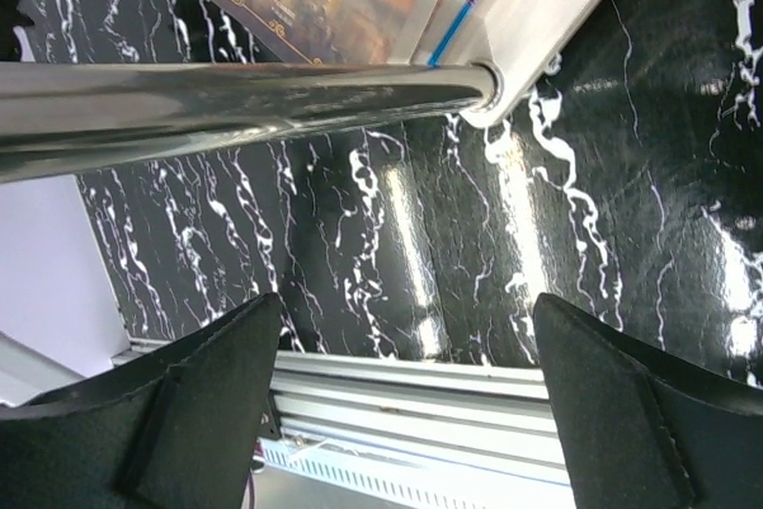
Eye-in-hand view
Measured left/right from the fingertips, the metal post near (71, 118) sits 7.5 centimetres left.
The approach-axis offset between the TCP and the metal post near (71, 118) is 1.1 centimetres.
